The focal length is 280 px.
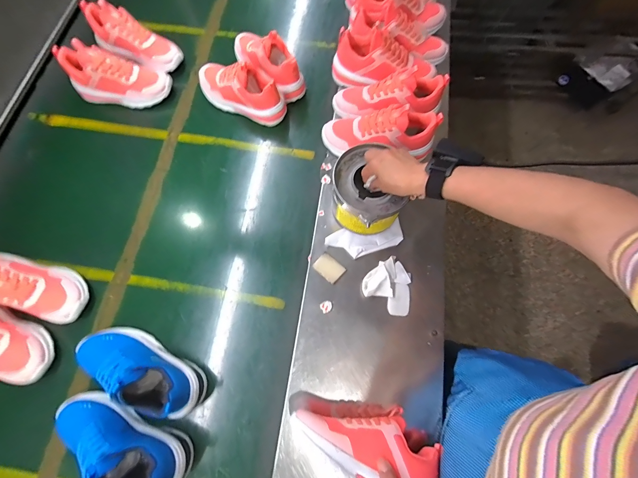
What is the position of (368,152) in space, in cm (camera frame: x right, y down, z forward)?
(8.3, -14.6, 47.0)

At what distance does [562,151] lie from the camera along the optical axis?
1.47m

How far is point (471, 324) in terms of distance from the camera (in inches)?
46.18

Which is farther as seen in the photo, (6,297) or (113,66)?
(113,66)

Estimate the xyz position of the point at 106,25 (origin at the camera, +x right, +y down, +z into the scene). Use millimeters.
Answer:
(-490, -493, 645)

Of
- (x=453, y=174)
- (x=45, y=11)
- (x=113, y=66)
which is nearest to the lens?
(x=453, y=174)

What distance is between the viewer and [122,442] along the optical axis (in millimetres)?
416

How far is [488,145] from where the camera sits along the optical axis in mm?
1474

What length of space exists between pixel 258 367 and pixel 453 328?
92.0cm

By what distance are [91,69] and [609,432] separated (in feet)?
3.13

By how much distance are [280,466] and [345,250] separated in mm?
377

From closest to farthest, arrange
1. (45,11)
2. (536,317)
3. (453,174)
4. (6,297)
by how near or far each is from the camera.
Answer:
(453,174), (6,297), (45,11), (536,317)

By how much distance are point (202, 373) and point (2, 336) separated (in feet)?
1.11

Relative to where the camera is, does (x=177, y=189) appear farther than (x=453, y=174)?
Yes

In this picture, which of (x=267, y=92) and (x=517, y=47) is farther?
(x=517, y=47)

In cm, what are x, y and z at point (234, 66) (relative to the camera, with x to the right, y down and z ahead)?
(-18.6, -38.0, 61.6)

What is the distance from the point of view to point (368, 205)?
482 mm

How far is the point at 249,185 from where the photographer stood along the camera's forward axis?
656 millimetres

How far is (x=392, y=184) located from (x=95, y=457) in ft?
1.90

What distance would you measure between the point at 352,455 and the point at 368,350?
0.16m

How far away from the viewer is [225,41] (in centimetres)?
76.9

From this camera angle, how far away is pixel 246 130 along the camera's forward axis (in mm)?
696

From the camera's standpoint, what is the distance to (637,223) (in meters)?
0.24
